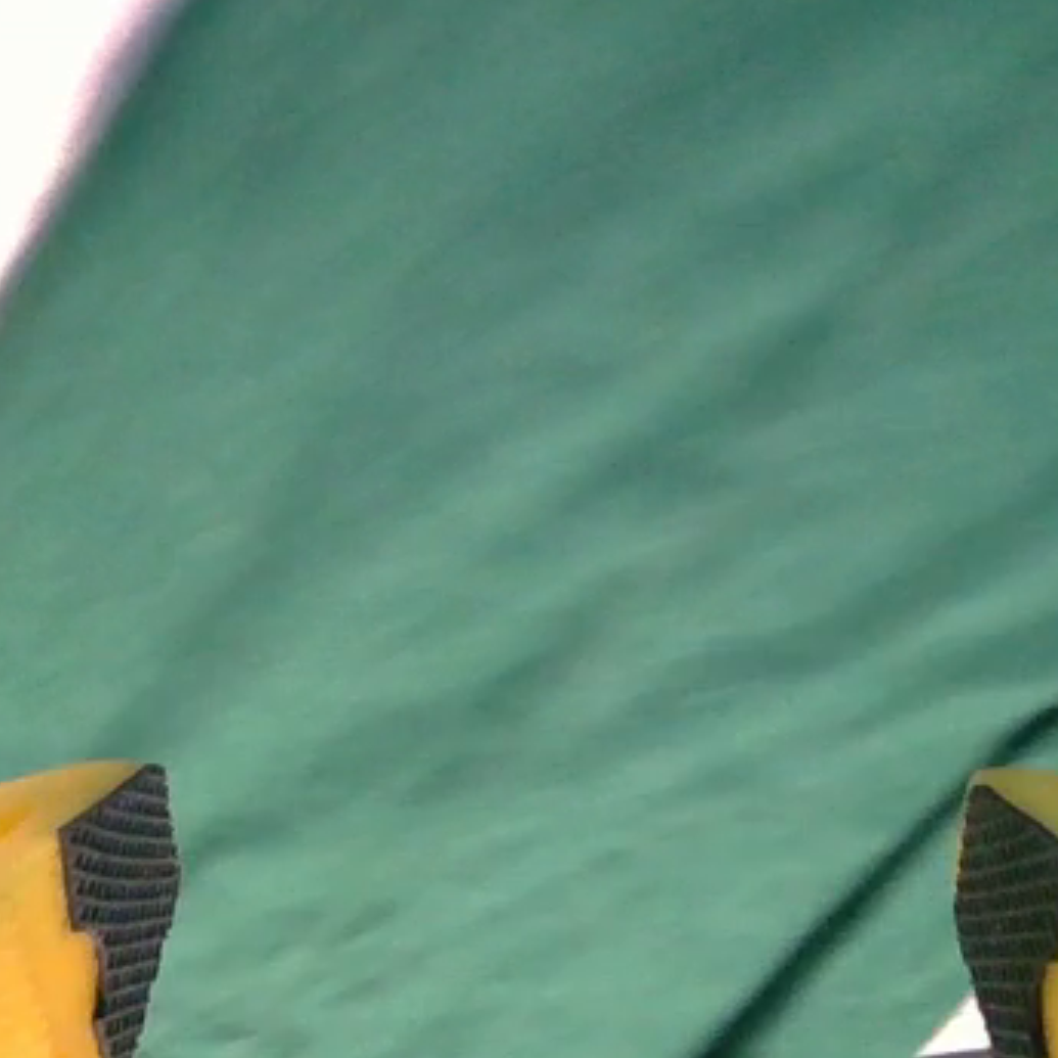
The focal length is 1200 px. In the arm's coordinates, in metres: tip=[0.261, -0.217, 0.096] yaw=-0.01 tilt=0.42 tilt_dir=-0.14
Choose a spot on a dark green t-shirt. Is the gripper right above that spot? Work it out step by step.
Dark green t-shirt: at (725, 421)
Going straight down, the gripper lands at: (293, 337)
Gap right in the picture ~ 0.070 m
Gap up in the picture ~ -0.030 m
Picture right, in the arm's axes = (cos(yaw), sin(yaw)) = (cos(-0.01), sin(-0.01)) = (1.000, -0.010)
Picture up, in the arm's axes = (-sin(yaw), cos(yaw)) = (0.010, 1.000)
Move = gap right * picture right + gap up * picture up = 0.070 * (1.000, -0.010) + (-0.030) * (0.010, 1.000) = (0.070, -0.031) m
Target = tip + move = (0.261, -0.217) + (0.070, -0.031) = (0.331, -0.248) m
Distance to move = sqrt(0.070**2 + (-0.031)**2) = 0.077 m
Lined up (within 0.02 m)? 0.077 >= 0.02, so no
